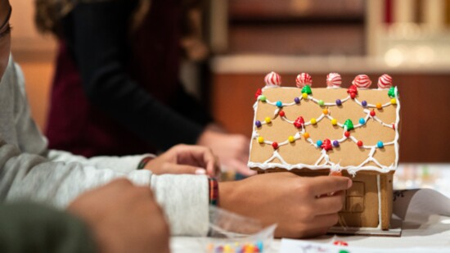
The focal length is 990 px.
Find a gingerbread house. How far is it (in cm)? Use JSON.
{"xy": [333, 139], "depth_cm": 107.7}
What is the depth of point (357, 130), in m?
1.080
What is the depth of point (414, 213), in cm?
116.5
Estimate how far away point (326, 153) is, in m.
1.069
